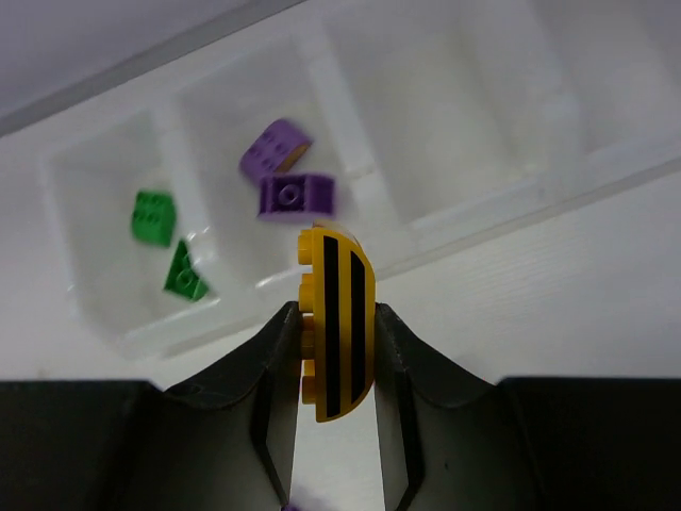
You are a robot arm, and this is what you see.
Q: What depth would a depth sensor at the camera report for the surface at x=89, y=148? Tell me briefly.
A: It's 0.335 m away.
Q: what depth is the surface at x=179, y=134 at
Tell me briefly.
A: 0.300 m or so.
Q: Estimate the camera's range to the surface at x=222, y=208. Tell me briefly.
A: Depth: 0.320 m.
Q: Is the gap between the camera and the surface at x=214, y=273 smaller than 0.2 m? Write 1 for yes and 0 for no.
A: 0
